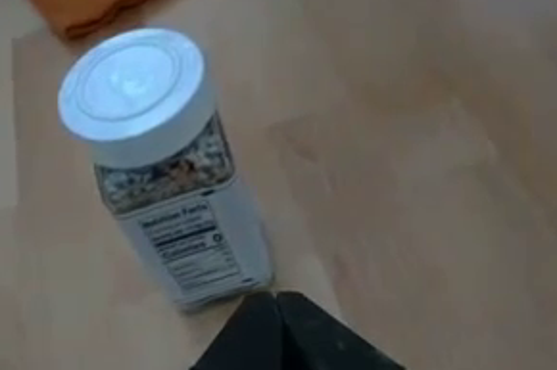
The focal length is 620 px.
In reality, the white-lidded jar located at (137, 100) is 4.2 cm wide.
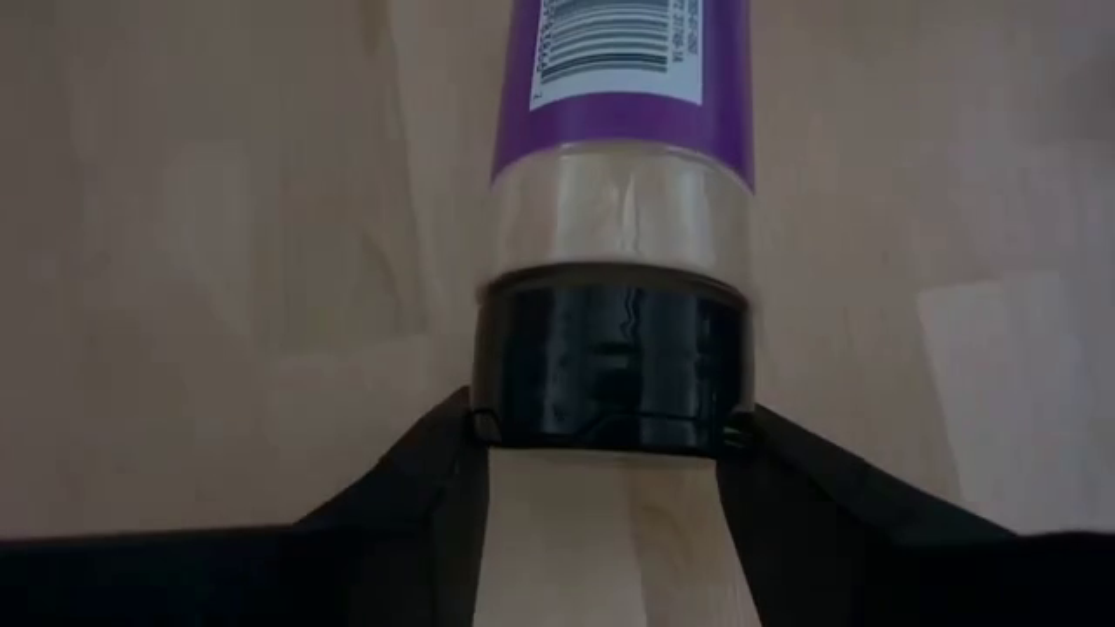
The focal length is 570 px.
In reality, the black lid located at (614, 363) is 2.5 cm wide.
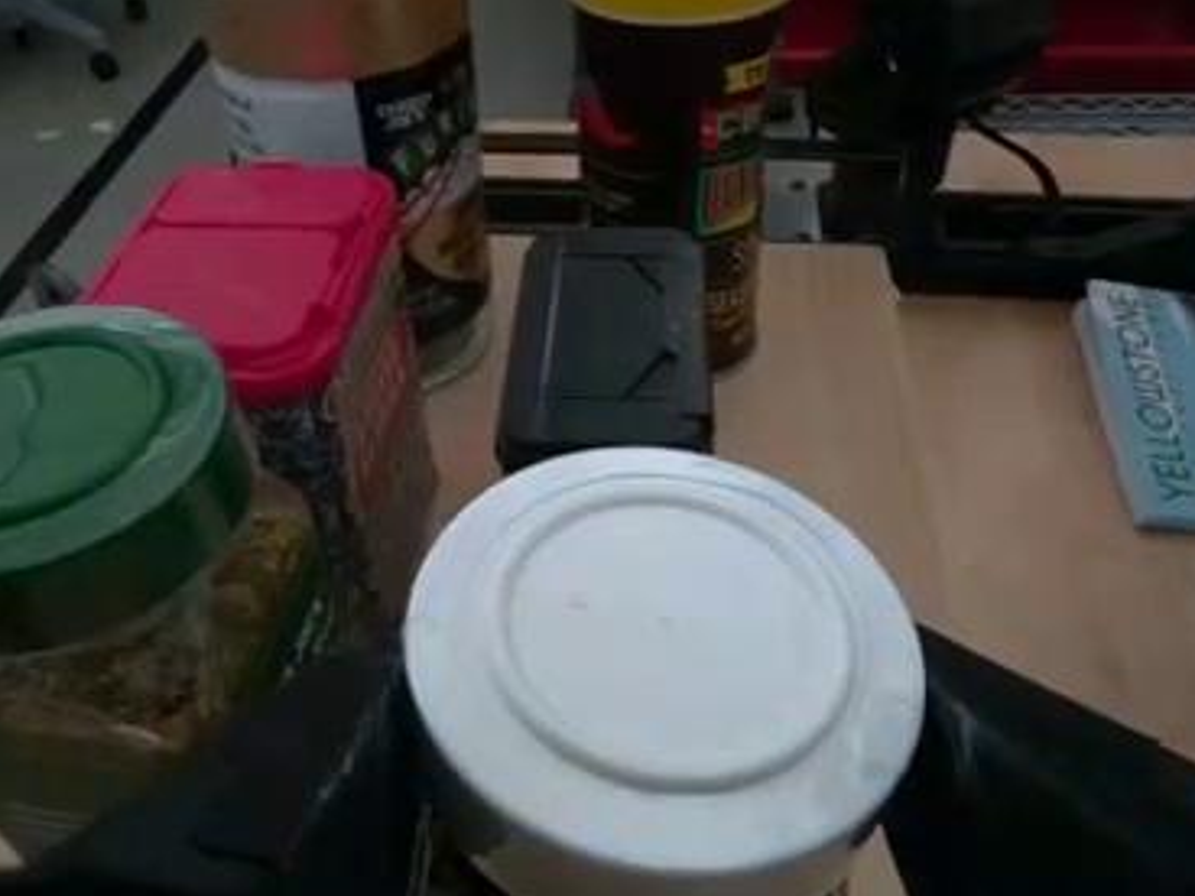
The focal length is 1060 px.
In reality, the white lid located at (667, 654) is 4.4 cm wide.
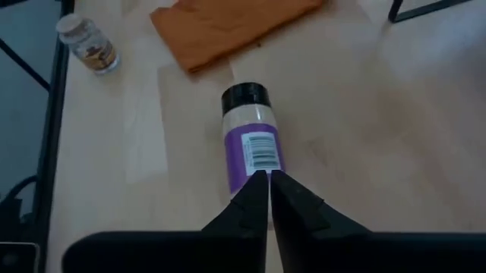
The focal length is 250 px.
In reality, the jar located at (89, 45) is 4.0 cm wide.
